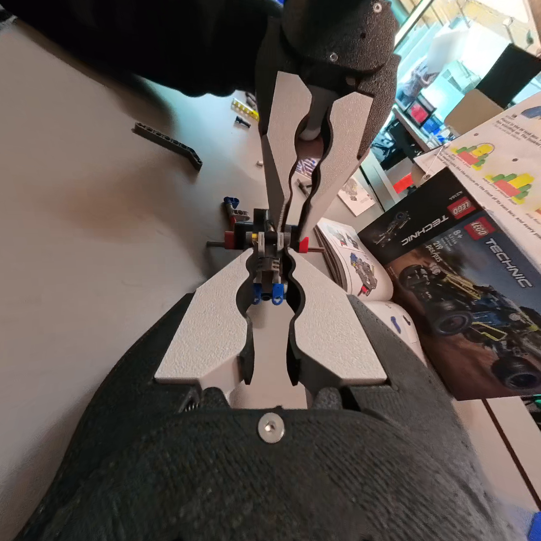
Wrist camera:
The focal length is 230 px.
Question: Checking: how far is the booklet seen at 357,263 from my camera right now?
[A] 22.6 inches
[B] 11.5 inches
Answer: [B] 11.5 inches

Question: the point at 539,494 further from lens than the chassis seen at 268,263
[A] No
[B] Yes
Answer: [B] Yes

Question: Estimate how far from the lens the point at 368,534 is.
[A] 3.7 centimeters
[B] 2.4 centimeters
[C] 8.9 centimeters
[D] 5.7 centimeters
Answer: [A] 3.7 centimeters

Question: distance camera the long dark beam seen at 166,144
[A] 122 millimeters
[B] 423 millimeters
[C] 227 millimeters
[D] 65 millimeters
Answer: [C] 227 millimeters

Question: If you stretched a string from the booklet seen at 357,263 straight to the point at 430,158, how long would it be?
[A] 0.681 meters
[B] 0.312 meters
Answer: [B] 0.312 meters

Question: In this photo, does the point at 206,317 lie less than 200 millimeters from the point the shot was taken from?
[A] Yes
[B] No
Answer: [A] Yes

